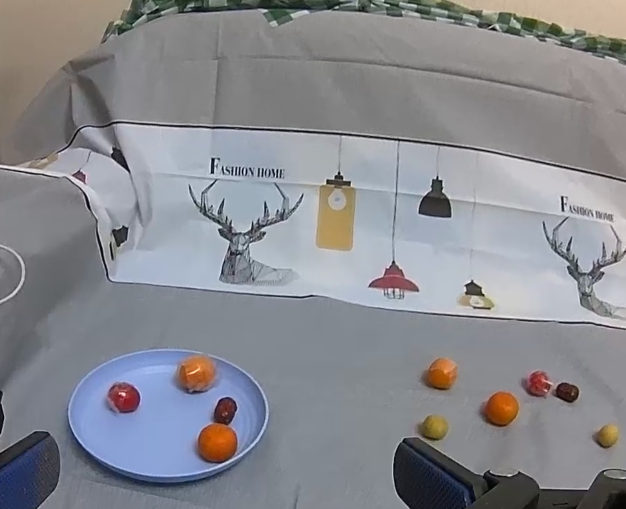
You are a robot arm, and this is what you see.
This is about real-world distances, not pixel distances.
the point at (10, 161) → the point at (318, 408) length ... 79.3 cm.
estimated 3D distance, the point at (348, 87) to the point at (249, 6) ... 23.8 cm.
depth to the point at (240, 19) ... 83.9 cm.
